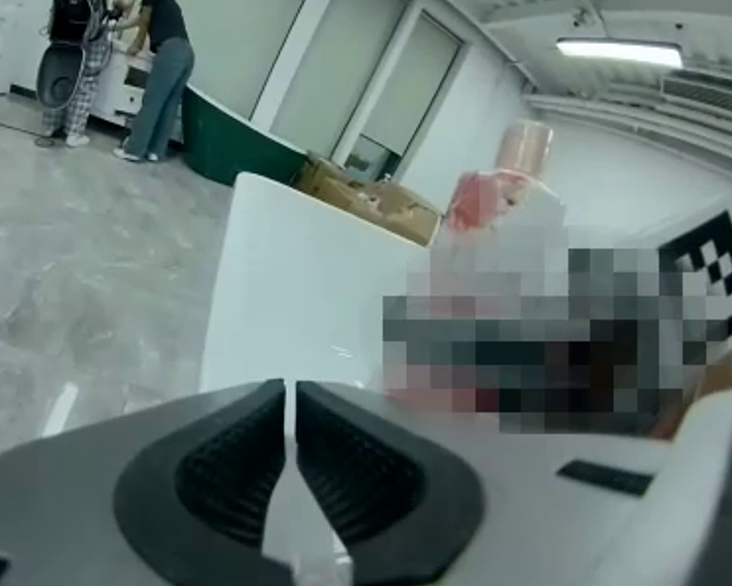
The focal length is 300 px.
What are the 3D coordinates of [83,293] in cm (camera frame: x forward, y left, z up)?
(74.3, 94.4, -4.4)

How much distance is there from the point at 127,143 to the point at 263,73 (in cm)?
167.3

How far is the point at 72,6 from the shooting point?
0.69m

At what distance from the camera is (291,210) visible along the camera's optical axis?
0.78m

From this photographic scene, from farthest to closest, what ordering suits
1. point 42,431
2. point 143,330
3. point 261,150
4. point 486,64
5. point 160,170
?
point 486,64
point 261,150
point 160,170
point 143,330
point 42,431

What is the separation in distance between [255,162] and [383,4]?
2368mm

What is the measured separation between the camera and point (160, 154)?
6.251 ft

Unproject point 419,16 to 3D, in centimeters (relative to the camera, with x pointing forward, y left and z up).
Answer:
(261.5, -80.8, 308.5)

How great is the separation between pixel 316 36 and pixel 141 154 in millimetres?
2220

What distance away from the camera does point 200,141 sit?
2.00 metres

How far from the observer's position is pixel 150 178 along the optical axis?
1645 mm

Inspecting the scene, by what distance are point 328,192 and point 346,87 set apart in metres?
1.59

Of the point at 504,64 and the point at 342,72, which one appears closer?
the point at 342,72

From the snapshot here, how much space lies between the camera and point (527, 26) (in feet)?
7.97

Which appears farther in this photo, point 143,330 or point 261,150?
point 261,150

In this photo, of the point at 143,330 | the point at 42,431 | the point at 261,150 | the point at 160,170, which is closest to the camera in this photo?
the point at 42,431

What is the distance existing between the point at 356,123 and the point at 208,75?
67.66 inches

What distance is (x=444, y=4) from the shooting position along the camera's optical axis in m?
2.56

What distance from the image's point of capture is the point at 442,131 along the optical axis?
3459mm

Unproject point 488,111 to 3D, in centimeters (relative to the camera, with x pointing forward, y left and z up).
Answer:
(351.5, -173.5, 229.7)

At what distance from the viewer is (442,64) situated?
3.06 metres

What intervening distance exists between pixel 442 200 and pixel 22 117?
4759mm

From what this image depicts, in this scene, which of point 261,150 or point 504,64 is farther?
point 504,64
